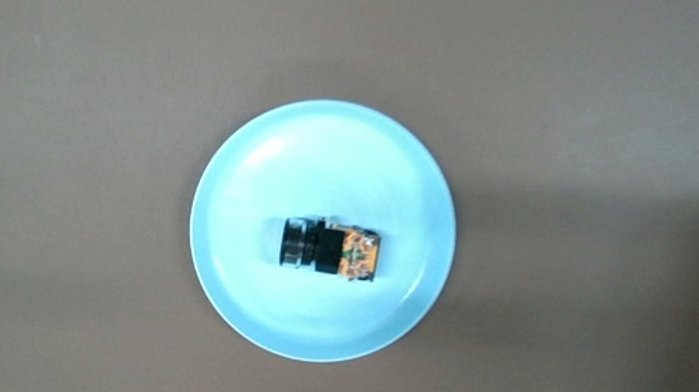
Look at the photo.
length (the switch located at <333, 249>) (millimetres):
65
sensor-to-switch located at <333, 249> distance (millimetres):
376
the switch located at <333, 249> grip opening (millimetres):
33
